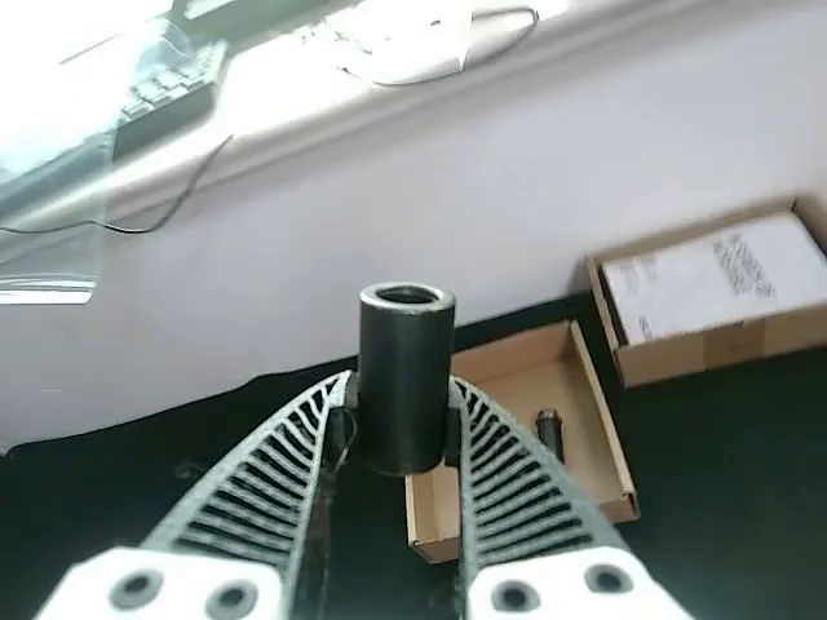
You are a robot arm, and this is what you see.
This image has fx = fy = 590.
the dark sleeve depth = 4.7 inches
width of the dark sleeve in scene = 0.8 inches
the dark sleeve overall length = 1.7 inches
